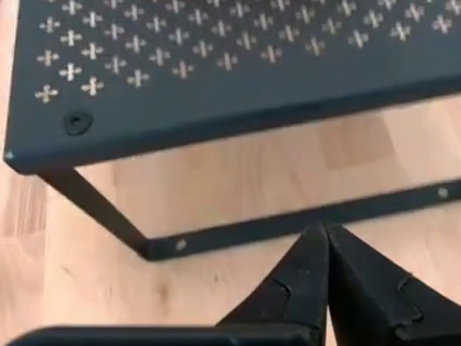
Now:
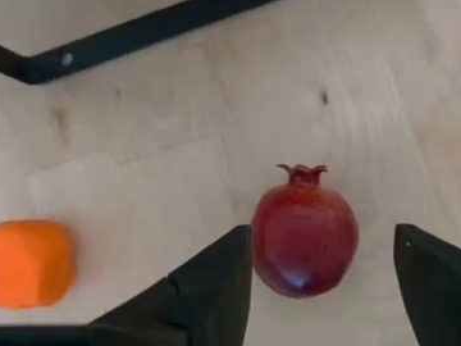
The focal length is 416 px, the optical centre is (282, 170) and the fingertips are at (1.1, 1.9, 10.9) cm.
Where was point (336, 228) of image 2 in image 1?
out of view
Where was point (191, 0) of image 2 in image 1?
[285, 214]
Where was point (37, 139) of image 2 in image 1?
[141, 305]
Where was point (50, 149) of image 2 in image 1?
[149, 317]
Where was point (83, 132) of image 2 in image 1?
[181, 306]
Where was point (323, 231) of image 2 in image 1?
out of view
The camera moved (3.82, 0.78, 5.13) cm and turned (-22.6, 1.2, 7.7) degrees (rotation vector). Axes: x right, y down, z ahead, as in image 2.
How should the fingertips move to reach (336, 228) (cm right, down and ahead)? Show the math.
Match in image 1: out of view, so can't triangulate
Depth ≈ 15.6 cm
Right of the camera = (x − centre x) × depth ÷ focal length = (336 − 282) × 15.6 ÷ 416 = 2.0 cm
Down from the camera = (y − centre y) × depth ÷ focal length = (228 − 170) × 15.6 ÷ 416 = 2.2 cm
From the fingertips = (right, down, depth) − fingertips = (2.0, 2.2, 15.6) − (1.1, 1.9, 10.9) = (0.9, 0.3, 4.7) cm
Is that point where the fingertips would close? no
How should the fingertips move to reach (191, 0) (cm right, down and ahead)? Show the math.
Match in image 1: (285, 214)
Lens distortion: small
Corrected for the turn = (285, 214) rotated by (22.6, -1.2, -7.7) degrees = (271, 47)
Disparity in x = 271 − 191 = 80 px
Pixels from centre = 271 − 282 = -11 px
Depth = (focal length × move right − pixels from centre × move ahead) ÷ disparity = (416 × 3.82 − (-11) × 5.13) ÷ 80 = (1589.12 − (-56.43)) ÷ 80 = 1645.55 ÷ 80 = 20.6 cm
Right of the camera = (x − centre x) × depth ÷ focal length = (191 − 282) × 20.6 ÷ 416 = -4.5 cm
Down from the camera = (y − centre y) × depth ÷ focal length = (0 − 170) × 20.6 ÷ 416 = -8.4 cm
From the fingertips = (right, down, depth) − fingertips = (-4.5, -8.4, 20.6) − (1.1, 1.9, 10.9) = (-5.6, -10.3, 9.7) cm
Is that point where the fingertips would close? no
